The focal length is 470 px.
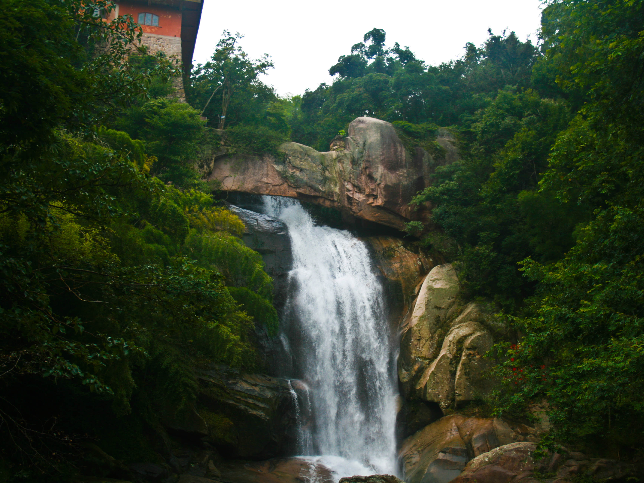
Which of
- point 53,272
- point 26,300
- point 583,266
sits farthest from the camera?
point 583,266

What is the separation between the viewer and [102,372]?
9711mm

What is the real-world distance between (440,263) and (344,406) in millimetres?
9304

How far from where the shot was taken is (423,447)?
15969mm

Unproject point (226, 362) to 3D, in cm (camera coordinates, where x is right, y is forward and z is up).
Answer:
(-285, 1422, -363)

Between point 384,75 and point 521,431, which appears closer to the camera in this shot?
point 521,431

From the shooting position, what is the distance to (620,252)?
9437mm

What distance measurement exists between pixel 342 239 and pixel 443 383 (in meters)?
10.2

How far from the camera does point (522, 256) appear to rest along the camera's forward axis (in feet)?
62.0

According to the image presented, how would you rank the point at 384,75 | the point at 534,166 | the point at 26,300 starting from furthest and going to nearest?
the point at 384,75 → the point at 534,166 → the point at 26,300

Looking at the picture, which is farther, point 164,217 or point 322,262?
point 322,262

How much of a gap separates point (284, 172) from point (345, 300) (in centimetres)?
833

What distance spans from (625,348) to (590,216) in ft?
30.8

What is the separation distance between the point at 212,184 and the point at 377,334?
10.9 meters

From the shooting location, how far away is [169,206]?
13.5 m

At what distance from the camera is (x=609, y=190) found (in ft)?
43.4

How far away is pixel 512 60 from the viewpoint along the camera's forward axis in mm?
34560

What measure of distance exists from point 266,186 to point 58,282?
55.4ft

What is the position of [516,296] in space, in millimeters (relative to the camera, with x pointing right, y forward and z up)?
(7952, 18956, -2230)

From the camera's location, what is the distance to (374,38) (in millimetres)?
40344

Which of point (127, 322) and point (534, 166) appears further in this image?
point (534, 166)

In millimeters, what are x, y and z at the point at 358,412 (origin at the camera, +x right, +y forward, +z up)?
(1401, 18147, -6617)

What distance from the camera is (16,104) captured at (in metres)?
5.02
